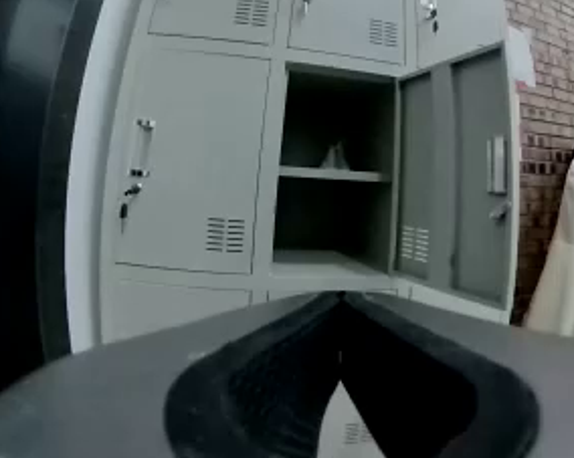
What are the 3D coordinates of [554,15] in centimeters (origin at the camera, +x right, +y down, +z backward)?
(140.8, -106.5, -96.3)

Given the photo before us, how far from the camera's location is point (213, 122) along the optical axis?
0.544 m

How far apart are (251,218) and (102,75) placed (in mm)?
400

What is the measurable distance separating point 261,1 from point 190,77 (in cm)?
22.0

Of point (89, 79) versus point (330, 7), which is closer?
point (89, 79)

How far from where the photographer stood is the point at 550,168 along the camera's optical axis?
1.061m

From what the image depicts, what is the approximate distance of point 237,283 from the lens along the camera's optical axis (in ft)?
1.932

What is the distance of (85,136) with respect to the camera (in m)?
0.500

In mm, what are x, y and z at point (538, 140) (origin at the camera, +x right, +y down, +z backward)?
(1112, -344, -1037)

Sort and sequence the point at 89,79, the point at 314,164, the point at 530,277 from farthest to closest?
the point at 530,277
the point at 314,164
the point at 89,79

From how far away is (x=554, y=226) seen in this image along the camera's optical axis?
1.099m

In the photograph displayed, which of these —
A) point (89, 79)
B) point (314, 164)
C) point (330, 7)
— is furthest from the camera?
point (314, 164)

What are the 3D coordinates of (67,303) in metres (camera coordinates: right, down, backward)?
(-0.369, 0.140, -0.484)

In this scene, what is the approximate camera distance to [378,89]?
634 mm

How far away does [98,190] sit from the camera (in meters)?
0.564

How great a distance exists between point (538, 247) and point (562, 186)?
32.9 cm

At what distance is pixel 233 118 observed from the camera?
54.6cm

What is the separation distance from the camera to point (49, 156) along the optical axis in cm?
38.2

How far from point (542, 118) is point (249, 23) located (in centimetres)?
134.4

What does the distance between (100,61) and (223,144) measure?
0.953ft

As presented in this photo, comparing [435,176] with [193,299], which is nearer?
[435,176]

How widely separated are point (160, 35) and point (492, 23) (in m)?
0.803

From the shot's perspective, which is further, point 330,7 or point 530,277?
point 530,277
